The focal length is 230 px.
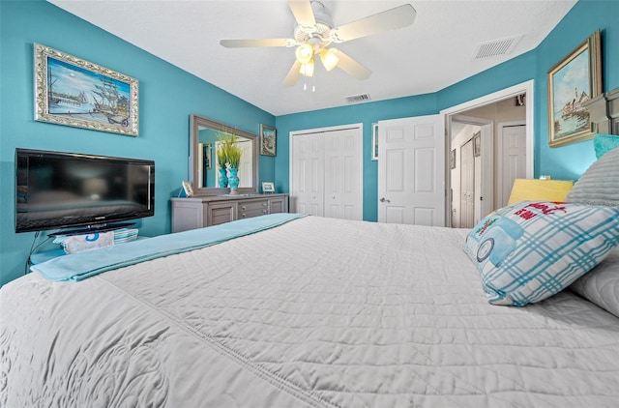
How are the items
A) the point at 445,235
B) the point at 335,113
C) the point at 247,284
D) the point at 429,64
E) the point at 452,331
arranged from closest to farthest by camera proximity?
the point at 452,331 < the point at 247,284 < the point at 445,235 < the point at 429,64 < the point at 335,113

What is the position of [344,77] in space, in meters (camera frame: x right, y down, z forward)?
(0.44, -1.58, 2.89)

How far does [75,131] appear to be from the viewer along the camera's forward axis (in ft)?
6.29

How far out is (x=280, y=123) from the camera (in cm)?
445

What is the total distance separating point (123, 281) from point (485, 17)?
292cm

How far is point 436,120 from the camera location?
10.3 ft

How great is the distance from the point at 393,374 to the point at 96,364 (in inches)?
24.2

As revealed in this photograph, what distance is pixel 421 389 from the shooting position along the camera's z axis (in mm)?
358

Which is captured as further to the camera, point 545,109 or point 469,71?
point 469,71

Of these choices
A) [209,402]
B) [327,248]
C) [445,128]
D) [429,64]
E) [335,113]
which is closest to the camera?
[209,402]

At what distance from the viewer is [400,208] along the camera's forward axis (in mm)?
3350

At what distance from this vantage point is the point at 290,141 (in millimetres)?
4359

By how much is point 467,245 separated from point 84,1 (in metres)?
3.06

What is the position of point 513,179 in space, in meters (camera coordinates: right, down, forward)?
(3.09, -0.37, 3.50)

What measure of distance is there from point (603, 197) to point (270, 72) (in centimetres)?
288

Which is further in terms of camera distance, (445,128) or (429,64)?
(445,128)

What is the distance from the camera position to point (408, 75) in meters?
2.88

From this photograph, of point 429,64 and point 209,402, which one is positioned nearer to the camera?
point 209,402

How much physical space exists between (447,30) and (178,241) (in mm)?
2696

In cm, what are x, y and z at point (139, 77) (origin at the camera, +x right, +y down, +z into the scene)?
(-172, -128, 233)

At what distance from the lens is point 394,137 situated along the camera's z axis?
11.1 ft

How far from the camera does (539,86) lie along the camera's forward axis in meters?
2.23

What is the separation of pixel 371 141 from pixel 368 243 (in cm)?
283
